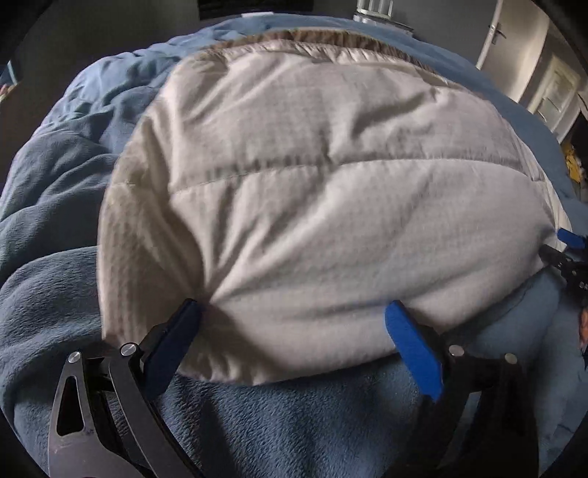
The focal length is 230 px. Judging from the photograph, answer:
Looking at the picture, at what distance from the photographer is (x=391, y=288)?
0.107m

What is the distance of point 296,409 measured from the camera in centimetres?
9.9

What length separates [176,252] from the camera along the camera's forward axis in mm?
111

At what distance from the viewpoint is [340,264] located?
0.107 m

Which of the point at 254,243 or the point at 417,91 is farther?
the point at 417,91

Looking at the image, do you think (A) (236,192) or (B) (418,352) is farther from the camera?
(A) (236,192)

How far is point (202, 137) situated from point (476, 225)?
0.581ft

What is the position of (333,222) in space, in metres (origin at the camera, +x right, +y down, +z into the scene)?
(0.019, -0.009, 0.107)

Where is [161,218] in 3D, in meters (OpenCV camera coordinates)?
(-0.075, -0.013, 0.112)

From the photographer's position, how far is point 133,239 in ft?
0.326

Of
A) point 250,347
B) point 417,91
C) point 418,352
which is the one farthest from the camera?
point 417,91

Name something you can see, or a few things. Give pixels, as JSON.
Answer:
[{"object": "white door", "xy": [511, 33]}, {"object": "blue fleece blanket", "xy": [55, 228]}]

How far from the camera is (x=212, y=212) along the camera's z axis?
0.368 ft

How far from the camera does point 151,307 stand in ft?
0.321

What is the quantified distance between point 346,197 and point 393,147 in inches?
1.97

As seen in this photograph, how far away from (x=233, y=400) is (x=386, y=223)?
12.8cm

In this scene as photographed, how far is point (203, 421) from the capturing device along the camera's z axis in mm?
91

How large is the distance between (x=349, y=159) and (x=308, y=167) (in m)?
0.025
